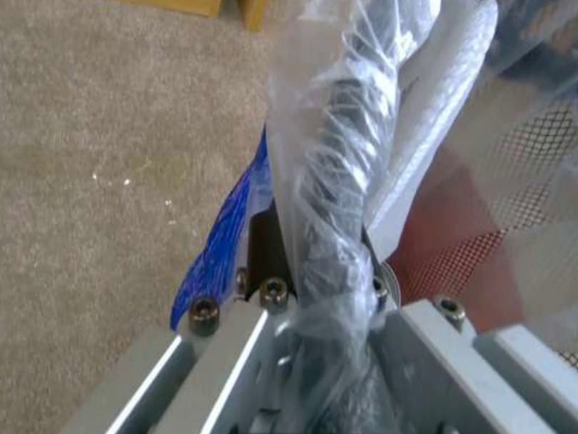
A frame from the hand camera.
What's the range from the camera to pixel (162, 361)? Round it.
8 cm.
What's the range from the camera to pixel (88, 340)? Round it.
35 cm.
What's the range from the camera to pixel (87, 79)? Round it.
47 cm.
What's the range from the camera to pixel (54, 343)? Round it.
34 cm.
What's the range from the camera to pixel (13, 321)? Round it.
33 cm.
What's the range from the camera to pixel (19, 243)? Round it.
36 cm.
